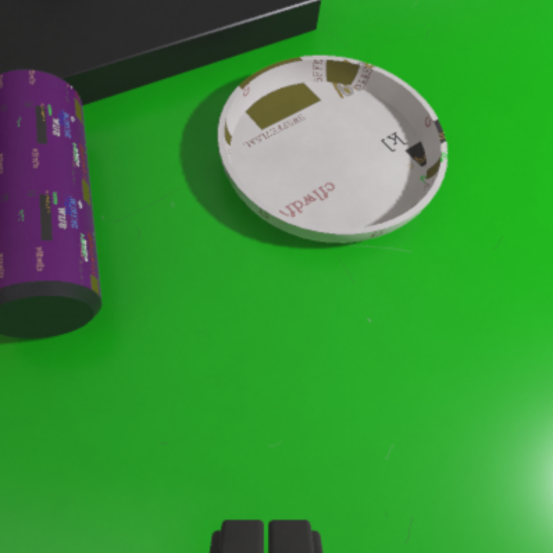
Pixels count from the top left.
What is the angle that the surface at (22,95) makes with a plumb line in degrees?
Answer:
84
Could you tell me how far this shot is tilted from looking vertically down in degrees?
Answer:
27
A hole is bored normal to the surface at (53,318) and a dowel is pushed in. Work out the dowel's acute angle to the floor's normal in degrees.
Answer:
90
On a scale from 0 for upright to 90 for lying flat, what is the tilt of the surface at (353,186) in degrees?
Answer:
90
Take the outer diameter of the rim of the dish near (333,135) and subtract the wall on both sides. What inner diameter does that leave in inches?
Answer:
5
